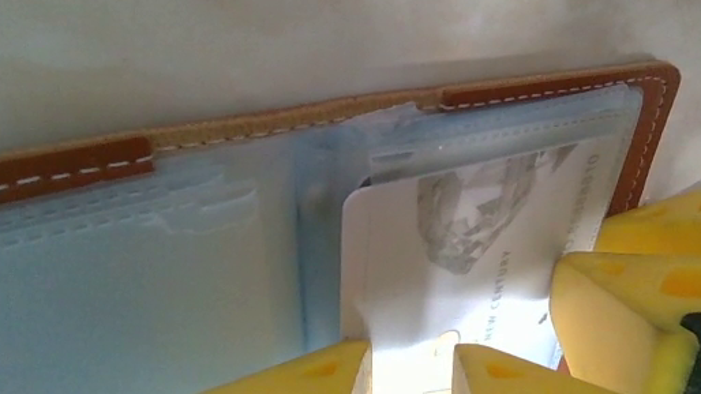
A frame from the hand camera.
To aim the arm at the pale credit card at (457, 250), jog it 0.3 inches to the right and 0.8 inches up.
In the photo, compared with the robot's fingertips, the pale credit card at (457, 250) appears higher.
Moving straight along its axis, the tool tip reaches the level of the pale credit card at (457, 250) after 0.3 inches.
